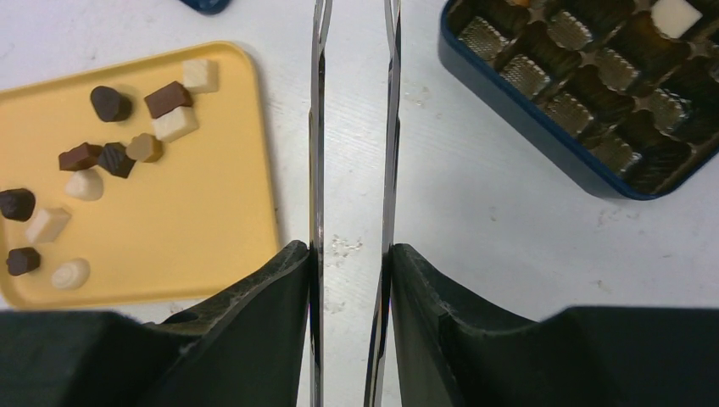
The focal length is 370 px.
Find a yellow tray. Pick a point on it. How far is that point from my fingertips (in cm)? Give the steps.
Where the fingertips would meet: at (349, 248), depth: about 14.9 cm
Yellow tray: at (173, 236), depth: about 34.4 cm
Ahead = object depth - fingertip depth = 34.4 - 14.9 = 19.5 cm
Right of the fingertips: about -16.9 cm
Down from the fingertips: about 1.4 cm
Total distance = sqrt(ahead^2 + right^2 + down^2) = sqrt(19.5^2 + (-16.9)^2 + 1.4^2) = 25.8 cm
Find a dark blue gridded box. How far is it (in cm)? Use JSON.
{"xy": [603, 88], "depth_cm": 24.2}
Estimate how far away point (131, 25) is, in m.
0.342
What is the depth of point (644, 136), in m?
0.249
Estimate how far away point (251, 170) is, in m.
0.326
